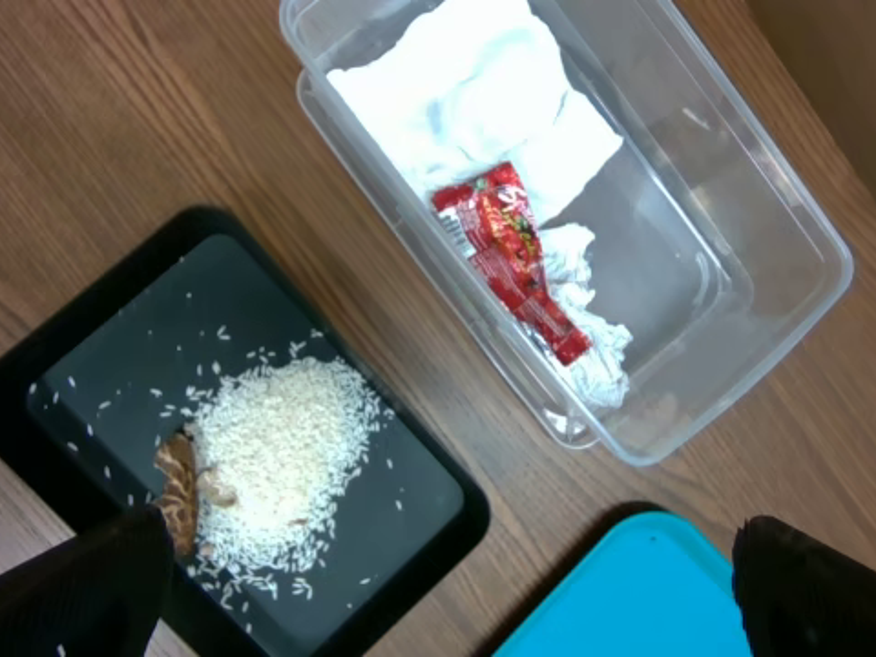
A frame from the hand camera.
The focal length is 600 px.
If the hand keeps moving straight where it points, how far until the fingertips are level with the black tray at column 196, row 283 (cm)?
28.5 cm.

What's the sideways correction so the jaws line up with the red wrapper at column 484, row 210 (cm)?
Right 1.7 cm.

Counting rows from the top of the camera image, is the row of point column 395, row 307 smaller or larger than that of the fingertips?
Smaller.

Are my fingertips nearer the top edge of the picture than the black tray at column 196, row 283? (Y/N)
N.

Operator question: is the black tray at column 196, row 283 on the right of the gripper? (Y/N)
N.

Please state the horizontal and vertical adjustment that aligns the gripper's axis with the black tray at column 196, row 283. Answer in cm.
Left 16.9 cm and down 6.8 cm.

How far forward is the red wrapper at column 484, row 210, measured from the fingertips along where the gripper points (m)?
0.301 m.

